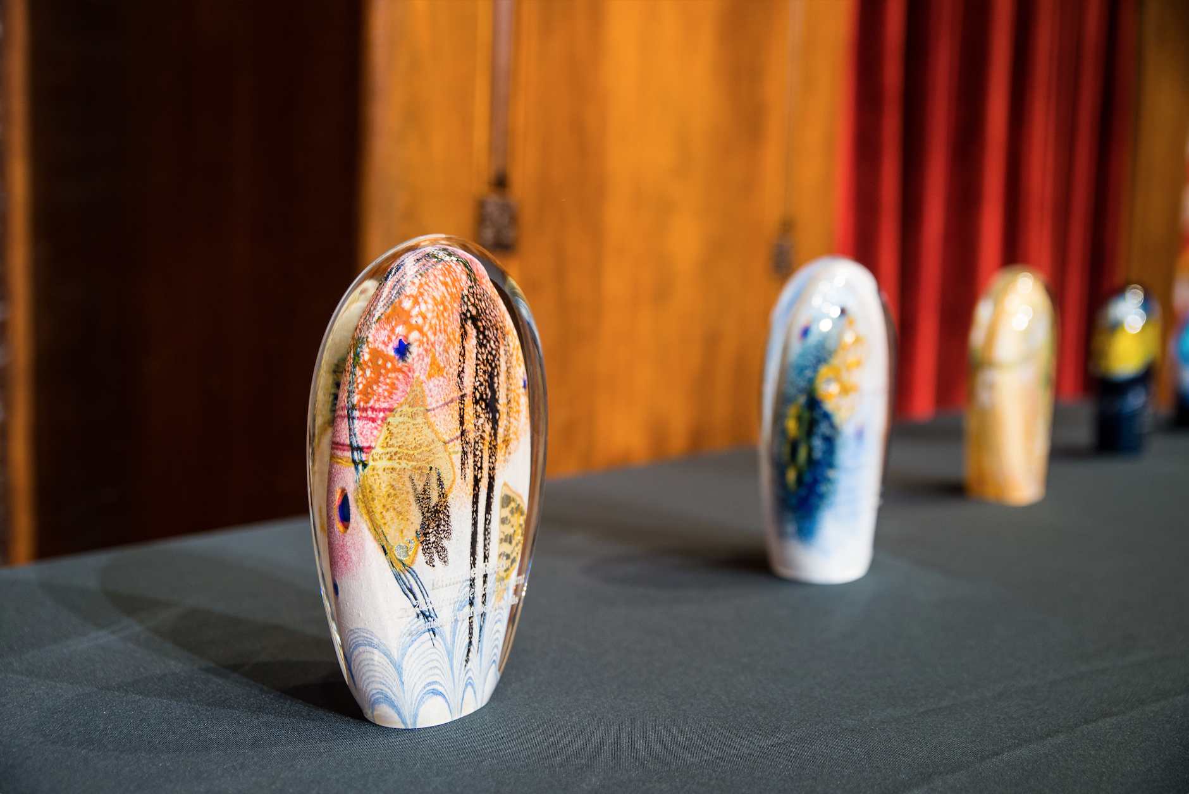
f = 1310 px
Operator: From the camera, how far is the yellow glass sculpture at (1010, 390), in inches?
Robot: 42.4 inches
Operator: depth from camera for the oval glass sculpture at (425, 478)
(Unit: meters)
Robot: 0.581 meters
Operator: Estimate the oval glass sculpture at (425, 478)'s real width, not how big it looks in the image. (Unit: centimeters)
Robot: 10.3 centimeters
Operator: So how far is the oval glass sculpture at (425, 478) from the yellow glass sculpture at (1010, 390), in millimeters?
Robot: 648 millimeters
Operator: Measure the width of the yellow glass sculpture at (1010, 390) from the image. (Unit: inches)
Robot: 2.6 inches
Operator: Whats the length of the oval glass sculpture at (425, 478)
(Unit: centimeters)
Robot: 22.1 centimeters
